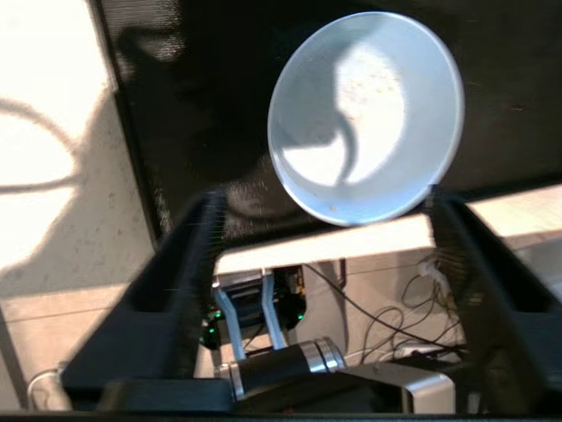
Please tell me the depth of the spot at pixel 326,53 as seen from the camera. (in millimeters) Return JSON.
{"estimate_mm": 245}
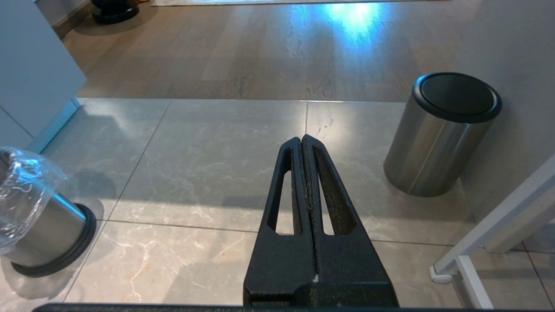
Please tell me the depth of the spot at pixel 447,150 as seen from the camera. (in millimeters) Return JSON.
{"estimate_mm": 707}
